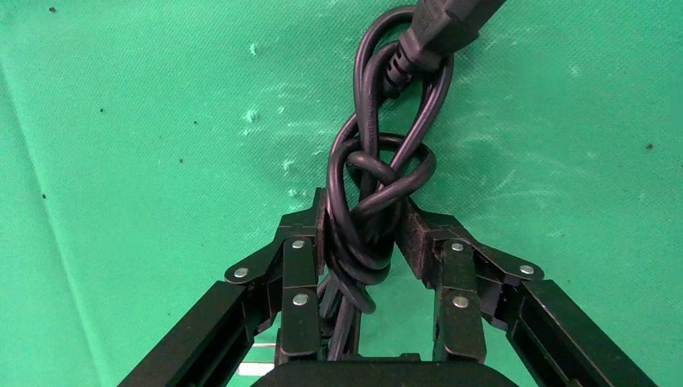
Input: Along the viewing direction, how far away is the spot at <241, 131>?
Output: roughly 18.8 cm
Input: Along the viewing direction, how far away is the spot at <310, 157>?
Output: roughly 18.8 cm
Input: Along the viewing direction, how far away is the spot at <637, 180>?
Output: roughly 17.9 cm
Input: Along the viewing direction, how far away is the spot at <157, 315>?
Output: roughly 24.2 cm
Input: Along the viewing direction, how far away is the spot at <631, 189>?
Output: roughly 18.1 cm
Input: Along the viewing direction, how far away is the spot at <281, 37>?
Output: roughly 17.0 cm
